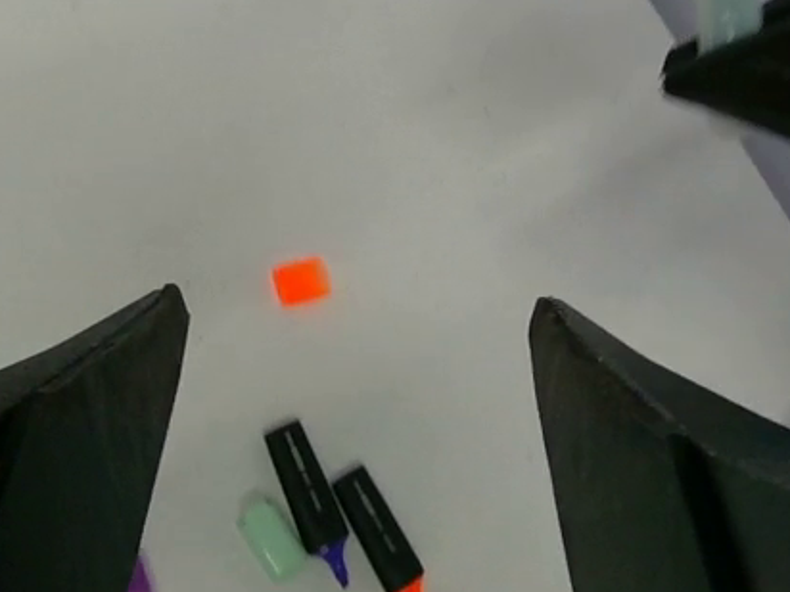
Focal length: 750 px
Tell me whether the green cap @ <263, 525> is left or right of the end effector. Return JSON.
=> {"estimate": "left"}
Along the direction of approach, how far does the green cap @ <263, 525> lie ahead of the tips, in cm? Return JSON.
=> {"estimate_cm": 5}
